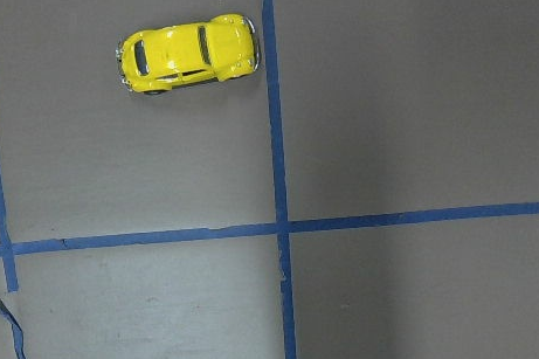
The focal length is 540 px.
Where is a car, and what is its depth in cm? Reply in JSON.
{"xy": [159, 61], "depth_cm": 41.7}
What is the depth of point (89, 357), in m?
0.490
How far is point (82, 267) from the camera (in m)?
0.477
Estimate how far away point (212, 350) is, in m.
0.488
